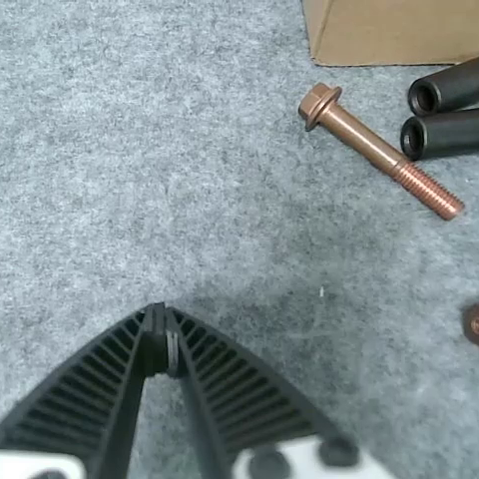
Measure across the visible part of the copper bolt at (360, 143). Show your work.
Actual size ≈ 6.6 cm
Edges: (307, 93), (427, 206)
Apparent size = √((427 - 307)² + (206 - 93)²) = 165 px
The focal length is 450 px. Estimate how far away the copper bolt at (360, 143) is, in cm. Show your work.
Distance from the camera = focal length × actual size / apparent size = 450 × 6.6 / 165 = 18.0 cm
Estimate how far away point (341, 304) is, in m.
0.163
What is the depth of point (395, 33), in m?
0.188
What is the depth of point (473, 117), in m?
0.177
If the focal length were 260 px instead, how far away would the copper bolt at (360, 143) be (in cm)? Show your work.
Distance from the camera = focal length × actual size / apparent size = 260 × 6.6 / 165 = 10.4 cm
